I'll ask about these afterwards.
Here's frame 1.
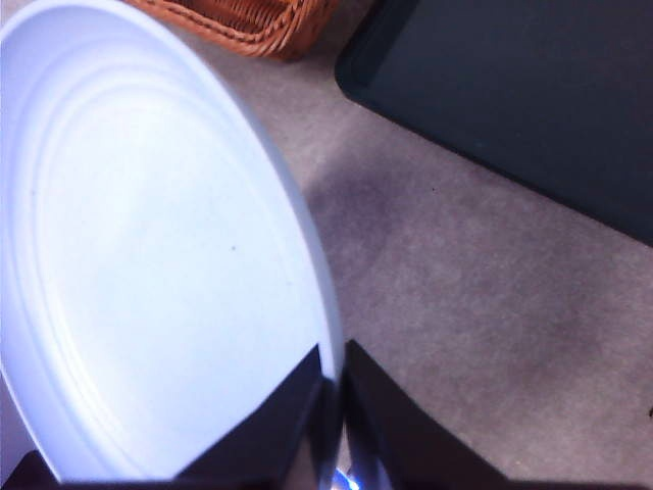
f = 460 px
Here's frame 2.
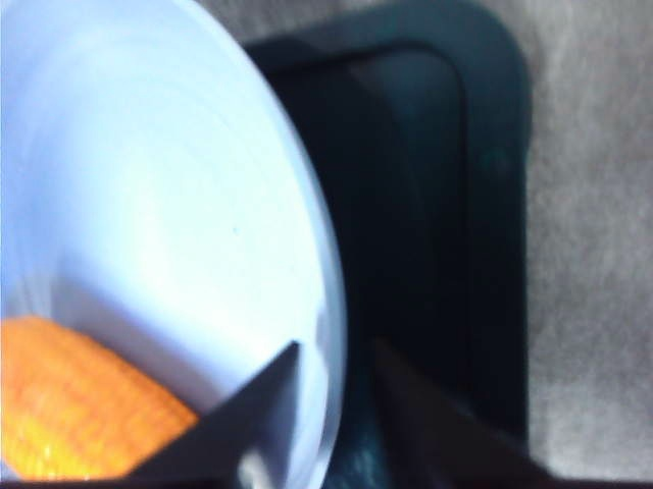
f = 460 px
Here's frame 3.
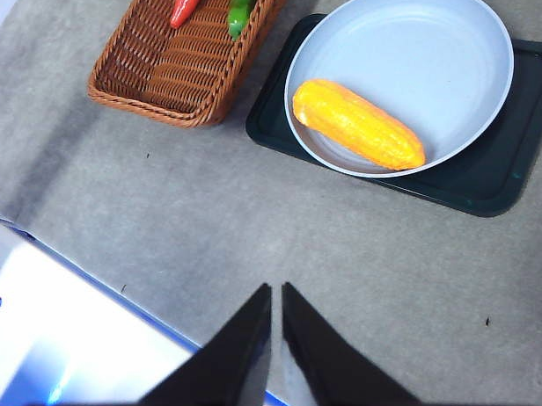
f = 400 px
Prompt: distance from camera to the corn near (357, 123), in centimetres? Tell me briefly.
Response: Estimated at 33.2 cm.

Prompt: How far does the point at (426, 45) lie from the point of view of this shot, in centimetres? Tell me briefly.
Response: That's 37.8 cm.

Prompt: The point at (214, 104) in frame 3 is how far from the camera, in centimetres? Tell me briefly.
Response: Maybe 38.7 cm.

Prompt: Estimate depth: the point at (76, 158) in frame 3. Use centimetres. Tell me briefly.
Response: It's 52.6 cm away.

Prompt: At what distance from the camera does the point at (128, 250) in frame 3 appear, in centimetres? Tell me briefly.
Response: Around 44.4 cm.

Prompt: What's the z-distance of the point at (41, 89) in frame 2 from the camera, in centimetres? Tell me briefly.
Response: Approximately 17.5 cm.

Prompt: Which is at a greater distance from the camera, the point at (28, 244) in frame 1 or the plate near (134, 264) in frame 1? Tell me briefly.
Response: I think the point at (28, 244) in frame 1.

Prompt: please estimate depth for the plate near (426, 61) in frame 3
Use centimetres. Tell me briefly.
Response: The camera is 37.3 cm from the plate near (426, 61) in frame 3.

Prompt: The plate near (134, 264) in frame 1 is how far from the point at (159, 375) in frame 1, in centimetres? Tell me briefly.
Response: Around 4.4 cm, point to point.

